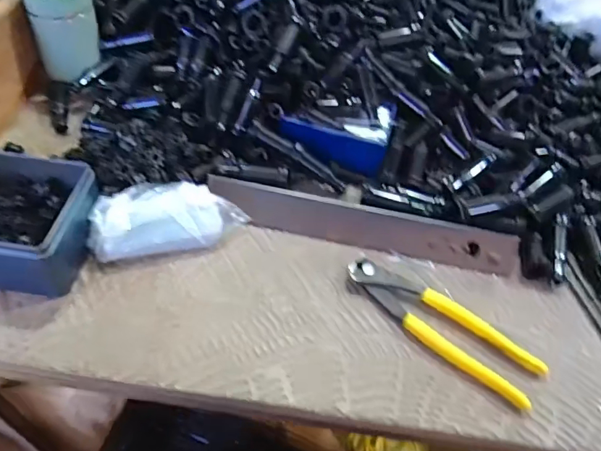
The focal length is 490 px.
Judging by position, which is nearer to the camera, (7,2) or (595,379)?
(595,379)

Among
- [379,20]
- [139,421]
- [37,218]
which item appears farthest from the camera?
[139,421]

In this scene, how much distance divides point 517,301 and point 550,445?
0.393 ft

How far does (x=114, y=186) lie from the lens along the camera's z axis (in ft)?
1.413

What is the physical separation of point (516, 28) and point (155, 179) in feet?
1.533

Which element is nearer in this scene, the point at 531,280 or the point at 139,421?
the point at 531,280

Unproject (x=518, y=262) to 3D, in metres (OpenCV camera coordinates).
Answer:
(0.197, 0.033, 0.453)

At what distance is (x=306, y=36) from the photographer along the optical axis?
511 millimetres

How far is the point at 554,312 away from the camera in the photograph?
0.436 metres

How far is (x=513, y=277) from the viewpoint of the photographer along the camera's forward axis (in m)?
0.451

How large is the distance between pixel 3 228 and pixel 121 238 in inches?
3.64

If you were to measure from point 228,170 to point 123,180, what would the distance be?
0.317 feet

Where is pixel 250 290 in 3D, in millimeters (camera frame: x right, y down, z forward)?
(-43, 55, 412)

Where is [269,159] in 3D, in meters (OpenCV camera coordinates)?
(-0.033, -0.068, 0.511)

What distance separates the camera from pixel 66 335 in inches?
14.56

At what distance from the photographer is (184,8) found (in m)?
0.528

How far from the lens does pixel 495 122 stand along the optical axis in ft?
1.739

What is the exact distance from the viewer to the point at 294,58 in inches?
19.45

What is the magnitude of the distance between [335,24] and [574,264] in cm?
33.9

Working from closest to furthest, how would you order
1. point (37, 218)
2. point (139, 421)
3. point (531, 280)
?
point (37, 218), point (531, 280), point (139, 421)

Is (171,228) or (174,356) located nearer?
(174,356)

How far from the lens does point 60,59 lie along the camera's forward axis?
0.526 m

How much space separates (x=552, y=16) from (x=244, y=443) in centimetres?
91.9
